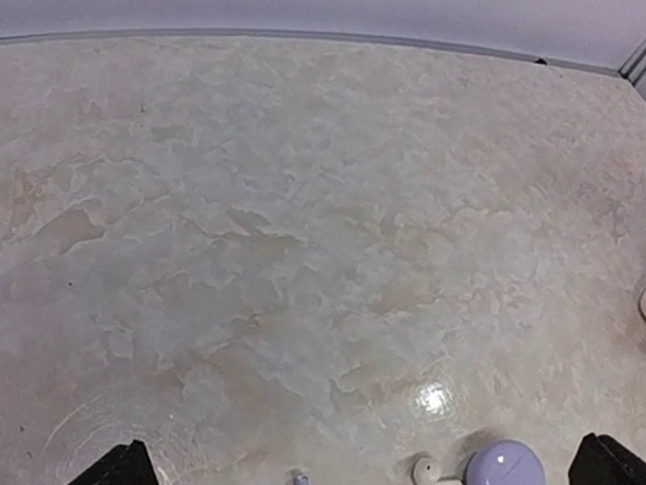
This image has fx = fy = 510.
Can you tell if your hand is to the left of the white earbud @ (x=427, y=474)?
Yes.
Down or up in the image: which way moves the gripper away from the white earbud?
up
